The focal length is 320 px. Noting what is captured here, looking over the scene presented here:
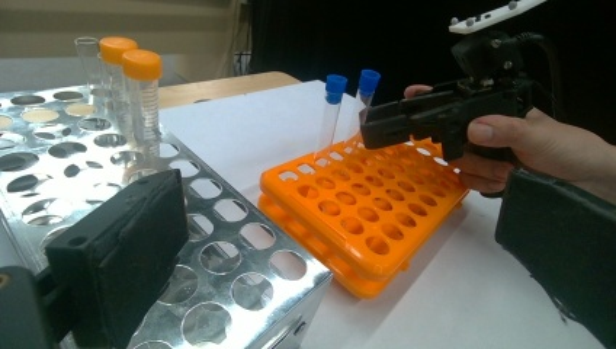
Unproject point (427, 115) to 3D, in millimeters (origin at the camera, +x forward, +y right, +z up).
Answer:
(255, 98, 48)

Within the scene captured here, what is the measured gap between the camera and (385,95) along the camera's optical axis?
1221 millimetres

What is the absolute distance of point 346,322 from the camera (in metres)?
0.221

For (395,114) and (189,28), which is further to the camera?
(189,28)

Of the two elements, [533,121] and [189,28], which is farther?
[189,28]

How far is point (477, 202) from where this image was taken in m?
0.393

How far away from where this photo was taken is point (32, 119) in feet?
0.654

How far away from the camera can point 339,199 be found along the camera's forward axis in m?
0.261

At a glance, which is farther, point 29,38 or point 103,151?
point 29,38

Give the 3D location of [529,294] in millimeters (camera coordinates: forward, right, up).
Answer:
(283, 201, -108)

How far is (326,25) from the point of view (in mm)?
1319

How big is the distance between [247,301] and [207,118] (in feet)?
1.037

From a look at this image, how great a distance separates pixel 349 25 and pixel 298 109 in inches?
36.11

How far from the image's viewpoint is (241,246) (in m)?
0.158

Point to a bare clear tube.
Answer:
(87, 61)

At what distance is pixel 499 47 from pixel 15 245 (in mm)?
321

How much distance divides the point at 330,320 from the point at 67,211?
0.170 meters

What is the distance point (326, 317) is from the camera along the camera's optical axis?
21.9cm
